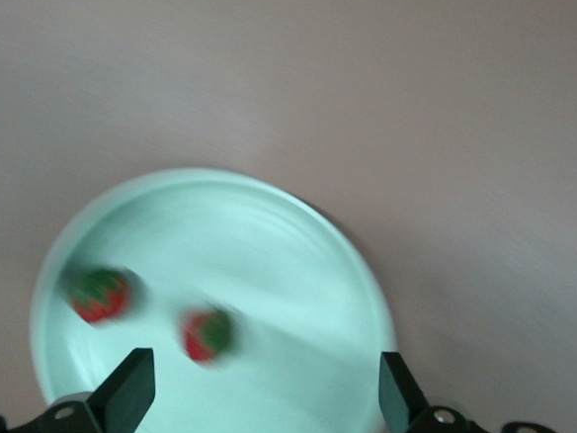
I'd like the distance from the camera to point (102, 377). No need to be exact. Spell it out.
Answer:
twenty-three centimetres
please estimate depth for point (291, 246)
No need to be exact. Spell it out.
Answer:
twenty-one centimetres
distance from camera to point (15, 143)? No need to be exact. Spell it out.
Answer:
twenty-three centimetres
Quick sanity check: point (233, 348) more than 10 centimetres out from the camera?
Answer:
yes
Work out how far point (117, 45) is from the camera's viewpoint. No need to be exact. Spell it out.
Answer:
twenty-two centimetres
